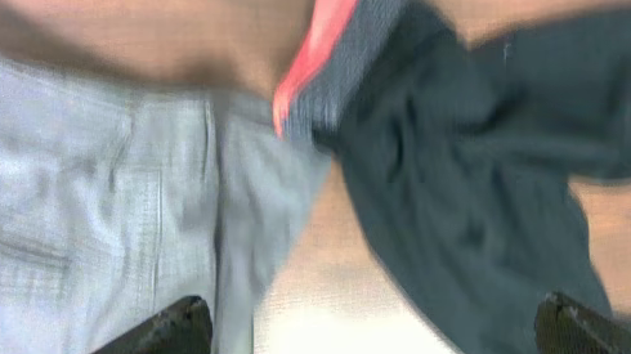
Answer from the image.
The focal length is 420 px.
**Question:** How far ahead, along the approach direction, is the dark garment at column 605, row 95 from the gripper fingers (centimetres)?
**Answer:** 28.3 centimetres

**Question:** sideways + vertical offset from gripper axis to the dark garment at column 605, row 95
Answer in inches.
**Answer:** 7.9 inches right, 1.2 inches down

